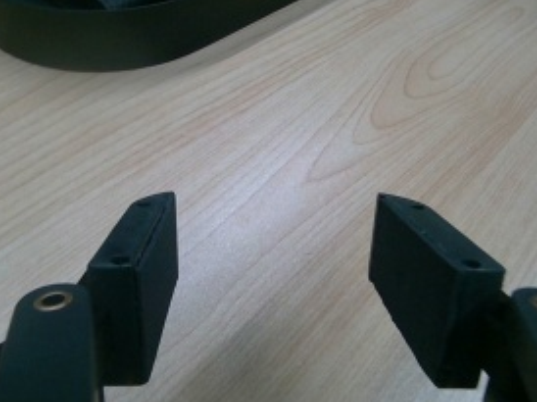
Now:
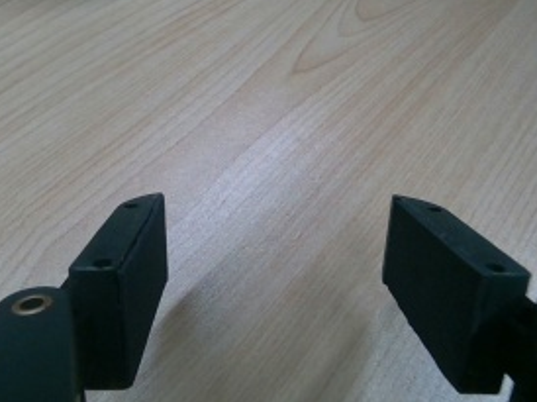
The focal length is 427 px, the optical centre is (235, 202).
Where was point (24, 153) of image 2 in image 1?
[40, 252]
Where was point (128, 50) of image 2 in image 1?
[149, 146]
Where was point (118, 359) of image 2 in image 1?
on the gripper
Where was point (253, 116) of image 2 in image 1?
[266, 226]
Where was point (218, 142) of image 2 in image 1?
[229, 252]
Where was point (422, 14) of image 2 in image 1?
[435, 125]
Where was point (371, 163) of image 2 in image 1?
hidden
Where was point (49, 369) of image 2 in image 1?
on the gripper
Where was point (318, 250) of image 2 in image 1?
[322, 379]
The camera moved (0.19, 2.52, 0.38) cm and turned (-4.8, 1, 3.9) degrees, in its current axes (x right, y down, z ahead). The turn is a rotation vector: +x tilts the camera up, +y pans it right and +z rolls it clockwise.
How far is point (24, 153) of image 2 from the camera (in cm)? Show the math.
In image 1: (40, 252)
Lens distortion: small
Corrected for the turn = (40, 252) rotated by (4.8, -1, -3.9) degrees = (35, 230)
Parallax in y = 230 - 153 = 77 px
Pixels from centre = 230 - 202 = 28 px
Depth = (focal length × move down - pixels from centre × move ahead) / parallax = (427 × 2.52 - 28 × 0.38) / 77 = (1076.04 - 10.64) / 77 = 1065.4 / 77 = 13.8 cm
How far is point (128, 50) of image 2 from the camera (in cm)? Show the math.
In image 1: (149, 146)
Lens distortion: small
Corrected for the turn = (149, 146) rotated by (4.8, -1, -3.9) degrees = (135, 115)
Parallax in y = 115 - 50 = 65 px
Pixels from centre = 115 - 202 = -87 px
Depth = (focal length × move down - pixels from centre × move ahead) / parallax = (427 × 2.52 - (-87) × 0.38) / 65 = (1076.04 - (-33.06)) / 65 = 1109.1 / 65 = 17.1 cm
